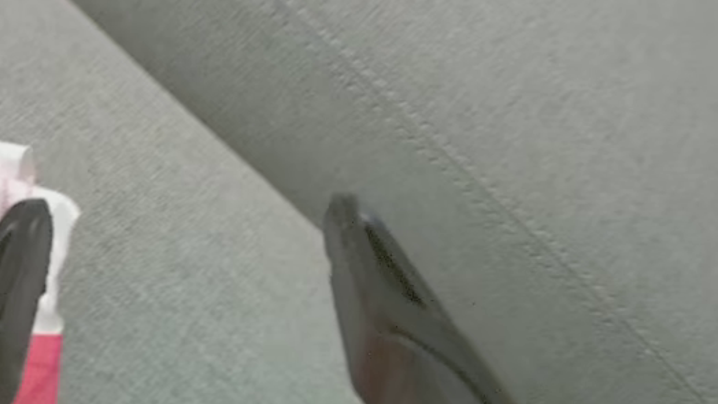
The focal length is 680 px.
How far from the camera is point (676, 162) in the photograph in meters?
0.37

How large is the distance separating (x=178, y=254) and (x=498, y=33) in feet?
0.70

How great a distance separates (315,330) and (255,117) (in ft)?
0.47

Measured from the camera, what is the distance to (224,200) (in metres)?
0.20

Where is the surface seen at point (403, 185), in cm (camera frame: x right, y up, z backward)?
(1.9, 0.8, -32.1)

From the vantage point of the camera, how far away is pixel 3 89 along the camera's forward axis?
16.8 centimetres

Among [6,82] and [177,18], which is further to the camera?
[177,18]

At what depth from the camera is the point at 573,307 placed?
0.34 meters

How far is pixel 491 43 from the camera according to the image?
335 millimetres

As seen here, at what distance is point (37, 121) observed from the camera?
17.1cm

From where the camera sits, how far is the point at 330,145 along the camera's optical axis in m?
0.32

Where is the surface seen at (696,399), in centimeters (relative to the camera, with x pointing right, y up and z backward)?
(14.5, -8.7, -34.9)

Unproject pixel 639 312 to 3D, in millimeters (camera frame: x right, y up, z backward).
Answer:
(118, -48, -339)

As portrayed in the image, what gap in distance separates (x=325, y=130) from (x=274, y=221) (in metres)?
0.11

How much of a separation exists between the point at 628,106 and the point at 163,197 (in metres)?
0.26

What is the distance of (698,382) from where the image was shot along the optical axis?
34.8 cm

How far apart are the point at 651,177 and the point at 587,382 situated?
3.92 inches

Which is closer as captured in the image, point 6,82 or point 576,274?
point 6,82

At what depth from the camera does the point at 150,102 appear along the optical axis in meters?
0.20

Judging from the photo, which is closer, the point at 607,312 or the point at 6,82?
the point at 6,82
